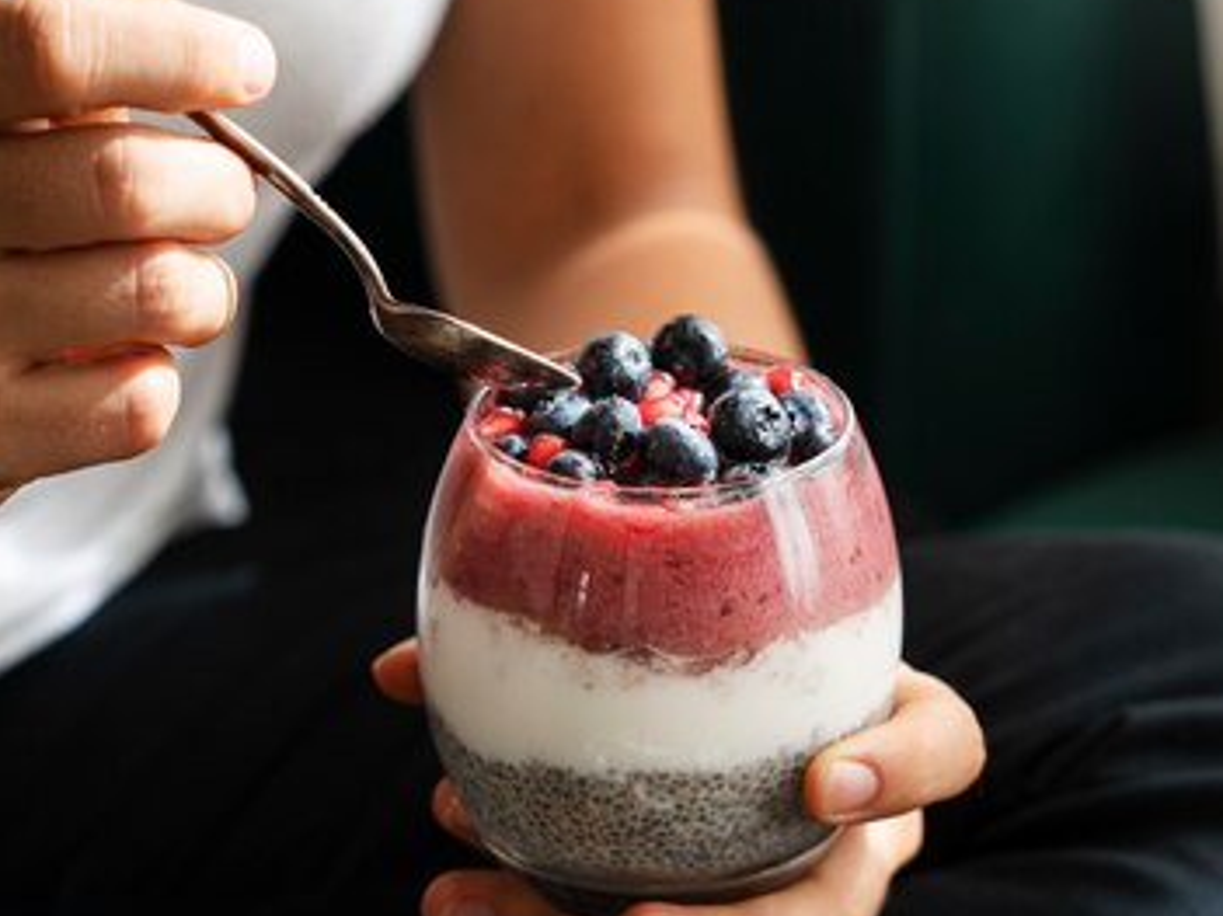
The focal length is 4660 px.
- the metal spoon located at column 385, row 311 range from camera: 84.1 cm
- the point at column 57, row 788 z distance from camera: 99.0 cm
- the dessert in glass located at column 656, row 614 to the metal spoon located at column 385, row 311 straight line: 9.0 cm
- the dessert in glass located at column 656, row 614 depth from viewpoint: 78.2 cm
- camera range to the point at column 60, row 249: 79.2 cm
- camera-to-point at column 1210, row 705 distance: 91.7 cm
